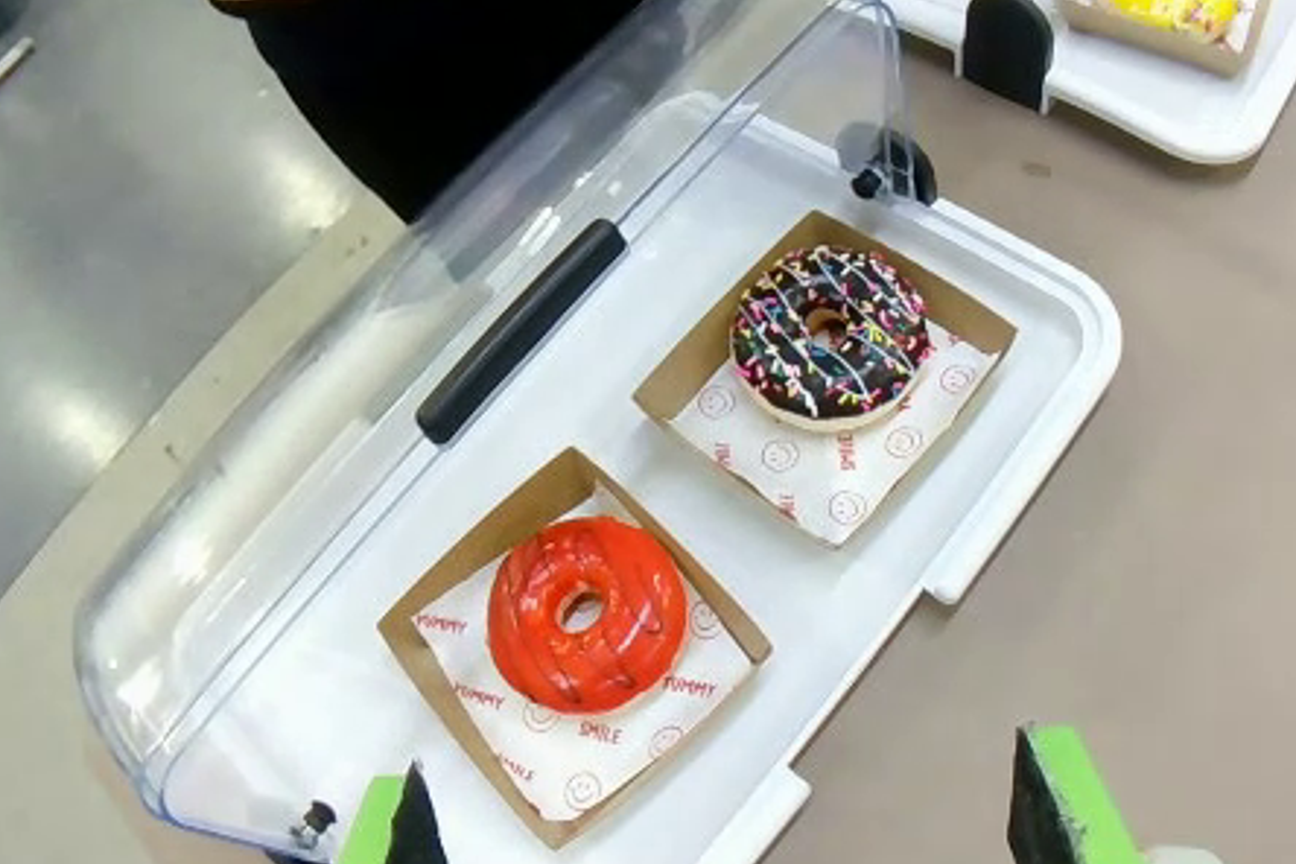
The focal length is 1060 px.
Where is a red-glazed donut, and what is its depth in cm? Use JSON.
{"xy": [588, 558], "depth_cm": 46.6}
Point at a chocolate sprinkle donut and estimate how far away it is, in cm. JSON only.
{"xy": [827, 340], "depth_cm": 49.7}
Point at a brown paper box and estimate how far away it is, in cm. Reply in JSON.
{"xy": [567, 480], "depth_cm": 49.9}
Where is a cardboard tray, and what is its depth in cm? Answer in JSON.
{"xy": [690, 363], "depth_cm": 51.9}
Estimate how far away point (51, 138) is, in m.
2.288
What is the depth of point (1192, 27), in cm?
55.6
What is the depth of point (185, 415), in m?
1.794
